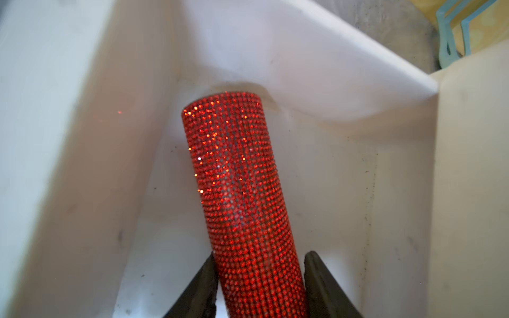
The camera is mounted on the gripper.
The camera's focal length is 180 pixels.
Q1. Please say distance from gripper finger tip until the red microphone at <242, 179>. Give it in centimeters. Format: JSON
A1. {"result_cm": 4.9}

